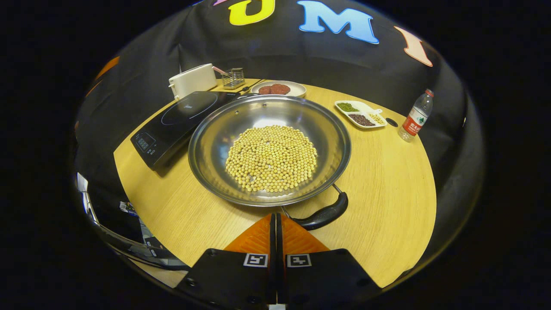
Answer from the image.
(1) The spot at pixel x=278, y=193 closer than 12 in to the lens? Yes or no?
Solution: Yes
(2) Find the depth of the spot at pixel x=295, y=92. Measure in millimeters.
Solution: 485 mm
